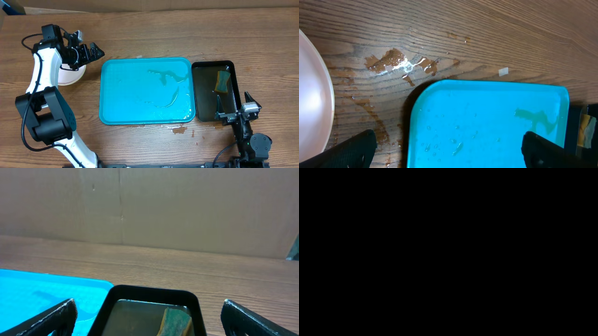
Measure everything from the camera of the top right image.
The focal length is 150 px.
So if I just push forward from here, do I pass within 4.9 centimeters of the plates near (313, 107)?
No.

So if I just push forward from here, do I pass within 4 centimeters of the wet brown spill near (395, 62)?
No.

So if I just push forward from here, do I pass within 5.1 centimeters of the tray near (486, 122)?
No.

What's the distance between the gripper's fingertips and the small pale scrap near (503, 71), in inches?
Approx. 8.4 inches.

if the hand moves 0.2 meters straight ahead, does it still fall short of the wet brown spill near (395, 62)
No.

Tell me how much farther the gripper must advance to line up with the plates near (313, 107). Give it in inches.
Approx. 1.5 inches.

